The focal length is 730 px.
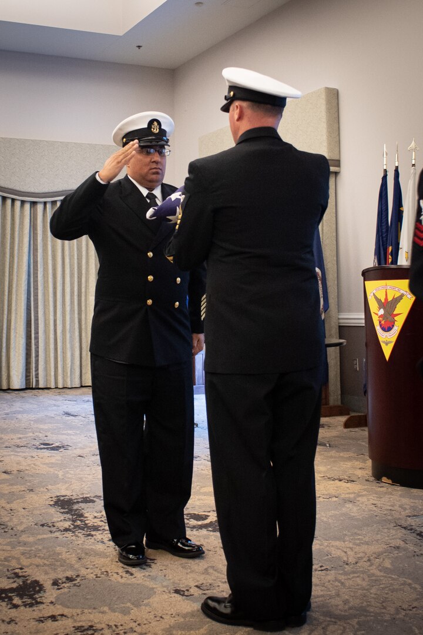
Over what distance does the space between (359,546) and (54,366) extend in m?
6.10

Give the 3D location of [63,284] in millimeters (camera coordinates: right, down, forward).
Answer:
(-1683, -378, 8305)

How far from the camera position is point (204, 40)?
7.88 m

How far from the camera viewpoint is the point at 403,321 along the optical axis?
140 inches

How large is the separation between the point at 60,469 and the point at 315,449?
2333mm

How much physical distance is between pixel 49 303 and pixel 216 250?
21.4ft

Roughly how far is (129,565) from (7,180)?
249 inches

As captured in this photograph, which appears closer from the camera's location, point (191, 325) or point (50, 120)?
point (191, 325)

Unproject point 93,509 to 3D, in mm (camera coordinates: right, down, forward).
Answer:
(-517, 838, 3186)

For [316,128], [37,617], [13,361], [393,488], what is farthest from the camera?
[13,361]

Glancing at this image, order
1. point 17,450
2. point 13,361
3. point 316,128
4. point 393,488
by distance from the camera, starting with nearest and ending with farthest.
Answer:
1. point 393,488
2. point 17,450
3. point 316,128
4. point 13,361

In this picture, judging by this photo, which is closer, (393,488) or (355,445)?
(393,488)

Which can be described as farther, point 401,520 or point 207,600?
point 401,520

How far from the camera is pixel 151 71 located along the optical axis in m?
8.84

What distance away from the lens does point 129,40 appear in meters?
7.85

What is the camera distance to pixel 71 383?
832 centimetres

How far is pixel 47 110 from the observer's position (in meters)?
8.29

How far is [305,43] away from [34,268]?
149 inches

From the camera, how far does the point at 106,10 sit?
7555mm

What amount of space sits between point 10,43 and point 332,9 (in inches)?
142

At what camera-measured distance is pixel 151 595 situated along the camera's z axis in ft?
7.20

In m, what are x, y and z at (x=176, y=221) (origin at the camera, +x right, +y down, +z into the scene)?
(-0.12, -0.32, 2.42)

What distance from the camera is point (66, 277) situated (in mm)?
8273
